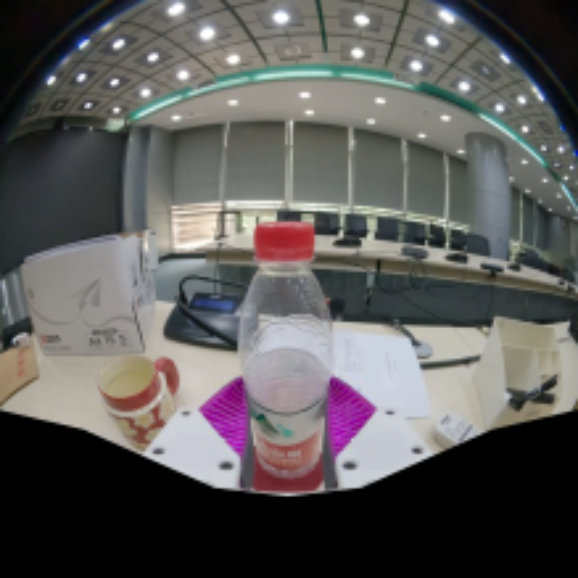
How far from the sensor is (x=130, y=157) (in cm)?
304.0

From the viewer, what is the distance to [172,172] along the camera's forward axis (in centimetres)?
426.7

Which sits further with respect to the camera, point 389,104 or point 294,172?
point 294,172

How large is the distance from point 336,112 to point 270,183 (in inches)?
82.38

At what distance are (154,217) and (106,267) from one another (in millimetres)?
4601

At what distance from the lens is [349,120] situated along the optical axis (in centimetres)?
365.0

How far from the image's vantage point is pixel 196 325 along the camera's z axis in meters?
0.441

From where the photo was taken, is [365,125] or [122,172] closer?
[122,172]

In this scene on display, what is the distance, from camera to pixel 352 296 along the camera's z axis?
6.053 feet

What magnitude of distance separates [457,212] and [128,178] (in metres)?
7.721

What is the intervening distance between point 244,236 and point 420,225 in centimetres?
417.7

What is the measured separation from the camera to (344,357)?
14.89 inches

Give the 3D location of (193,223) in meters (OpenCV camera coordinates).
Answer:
(-2.148, -1.487, 4.759)

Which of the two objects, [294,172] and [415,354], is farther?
[294,172]

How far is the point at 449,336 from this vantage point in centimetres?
44.8

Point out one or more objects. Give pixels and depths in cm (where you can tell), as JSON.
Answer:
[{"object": "table", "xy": [444, 389], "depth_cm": 28.8}, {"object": "single red cap", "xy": [286, 244]}, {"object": "clear bottle", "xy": [286, 362]}]

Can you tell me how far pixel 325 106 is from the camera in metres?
3.144

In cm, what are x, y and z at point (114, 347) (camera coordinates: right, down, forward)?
(-33.5, 11.3, 33.6)
